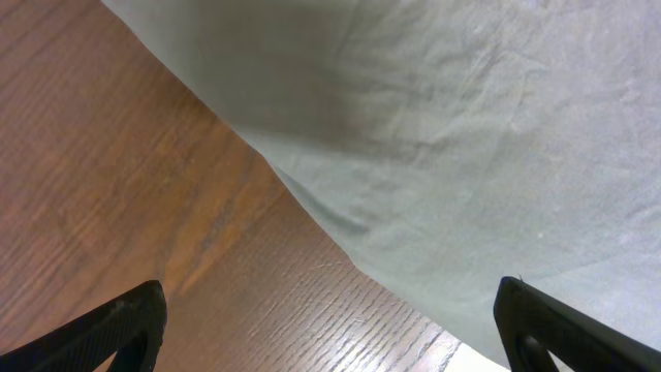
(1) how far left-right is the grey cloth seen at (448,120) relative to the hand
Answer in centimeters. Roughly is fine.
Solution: 7 cm right.
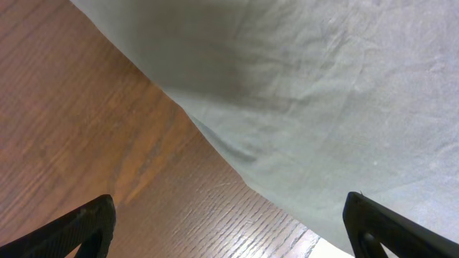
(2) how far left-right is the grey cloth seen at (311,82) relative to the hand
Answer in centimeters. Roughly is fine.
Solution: 7 cm right.
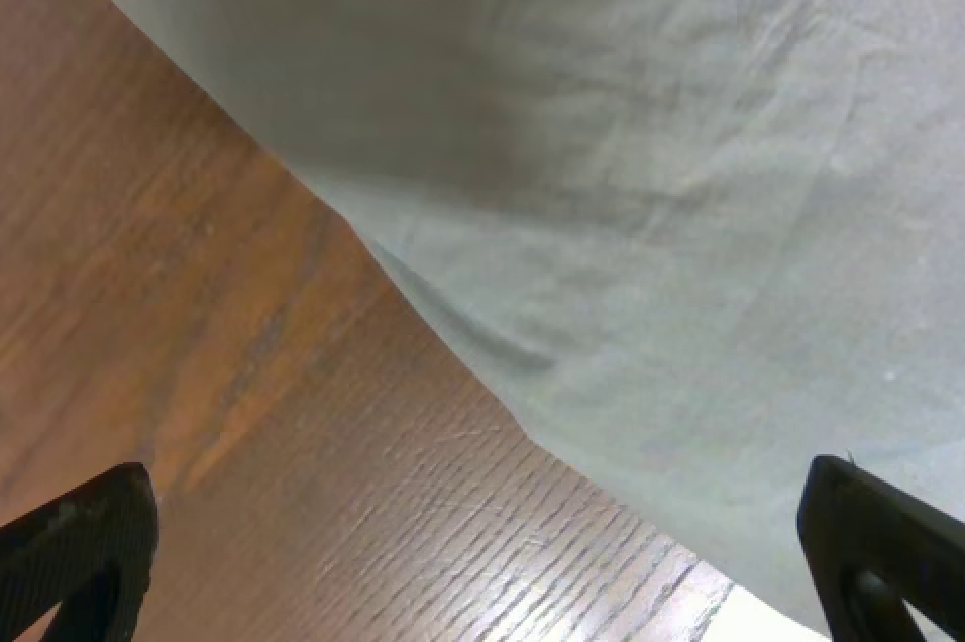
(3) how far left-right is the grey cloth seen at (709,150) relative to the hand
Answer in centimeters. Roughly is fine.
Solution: 7 cm right.
